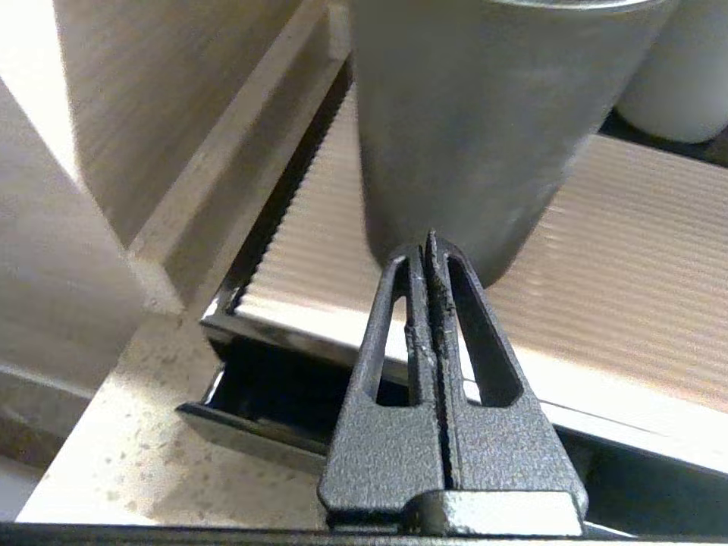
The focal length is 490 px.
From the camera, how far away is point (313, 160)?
22.4 centimetres

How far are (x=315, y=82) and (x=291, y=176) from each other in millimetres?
162

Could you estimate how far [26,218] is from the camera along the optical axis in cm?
21.9

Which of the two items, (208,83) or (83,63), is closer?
(83,63)

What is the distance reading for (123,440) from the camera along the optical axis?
22.9 cm

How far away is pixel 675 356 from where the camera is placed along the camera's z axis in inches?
7.23

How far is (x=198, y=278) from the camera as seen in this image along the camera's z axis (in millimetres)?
259

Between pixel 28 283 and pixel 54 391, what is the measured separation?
26.8cm

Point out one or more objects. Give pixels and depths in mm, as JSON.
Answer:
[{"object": "grey cup", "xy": [473, 114], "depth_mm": 109}]

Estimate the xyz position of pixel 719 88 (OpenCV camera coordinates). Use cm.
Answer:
(15.8, -8.2, 21.4)

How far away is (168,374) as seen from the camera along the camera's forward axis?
0.246 m

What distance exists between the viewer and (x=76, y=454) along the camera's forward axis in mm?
226

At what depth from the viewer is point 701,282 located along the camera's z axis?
20.4 centimetres

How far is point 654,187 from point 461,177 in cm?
15.1

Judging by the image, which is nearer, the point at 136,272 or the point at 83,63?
the point at 83,63

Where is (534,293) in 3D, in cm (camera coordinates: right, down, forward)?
(6.9, 0.8, 19.9)

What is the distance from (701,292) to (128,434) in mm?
260

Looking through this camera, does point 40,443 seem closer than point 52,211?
No
